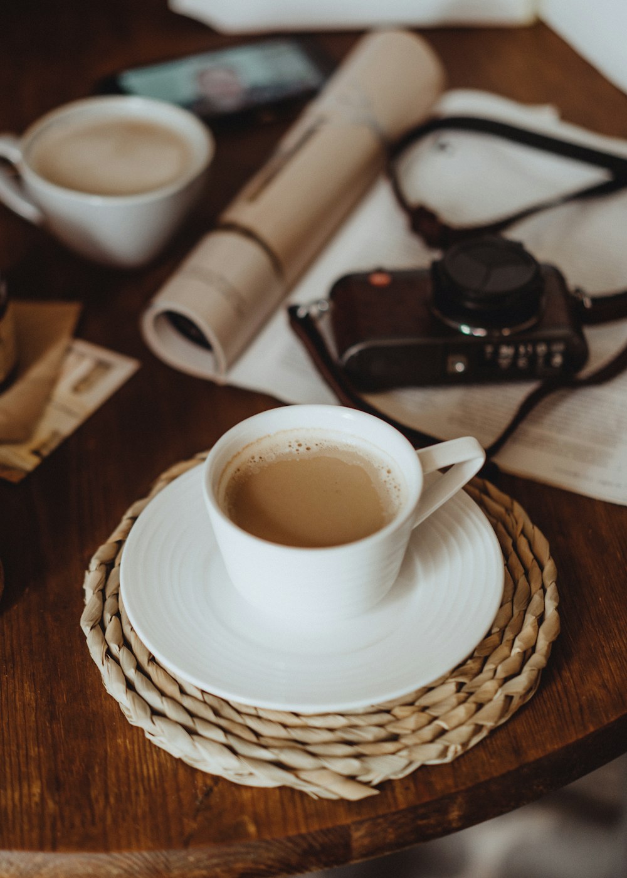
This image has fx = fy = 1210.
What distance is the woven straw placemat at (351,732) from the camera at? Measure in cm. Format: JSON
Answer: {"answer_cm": 43.8}
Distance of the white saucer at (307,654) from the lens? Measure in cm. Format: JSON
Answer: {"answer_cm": 44.2}
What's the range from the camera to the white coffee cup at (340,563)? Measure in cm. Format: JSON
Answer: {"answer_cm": 42.5}
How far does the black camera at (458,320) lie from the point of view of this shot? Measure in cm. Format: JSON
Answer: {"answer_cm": 57.6}
